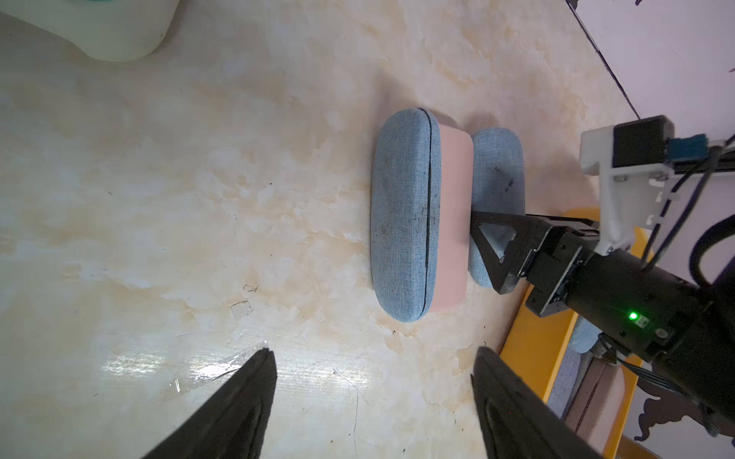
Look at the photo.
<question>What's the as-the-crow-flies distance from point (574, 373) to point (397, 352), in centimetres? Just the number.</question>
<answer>27.4</answer>
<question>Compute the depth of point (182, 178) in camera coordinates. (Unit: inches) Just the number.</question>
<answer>6.5</answer>
